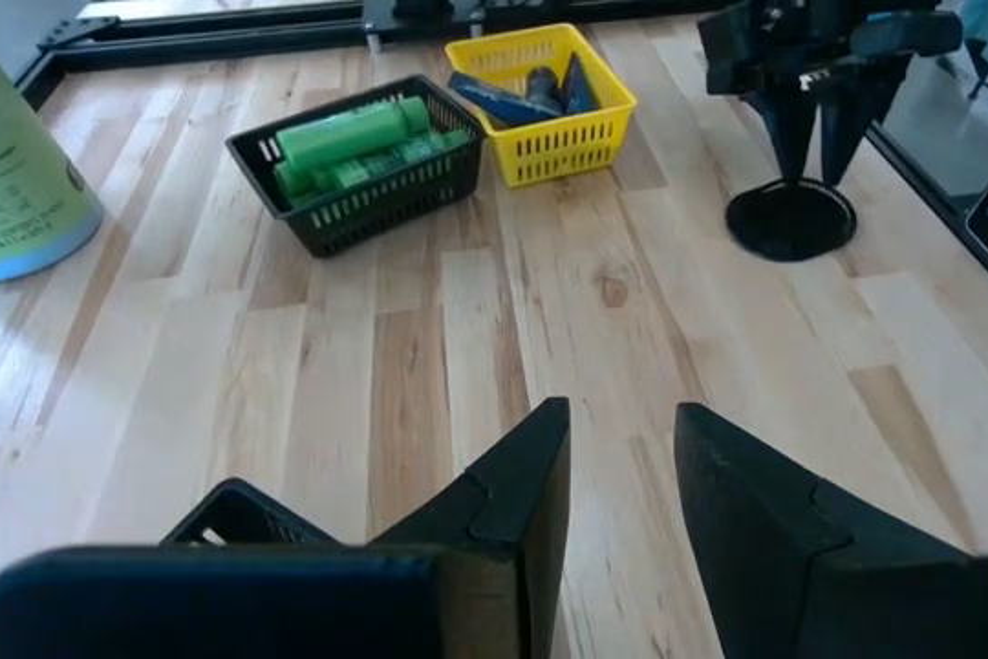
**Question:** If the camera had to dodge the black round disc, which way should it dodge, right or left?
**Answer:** left

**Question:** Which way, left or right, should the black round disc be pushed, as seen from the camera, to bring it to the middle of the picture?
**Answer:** left

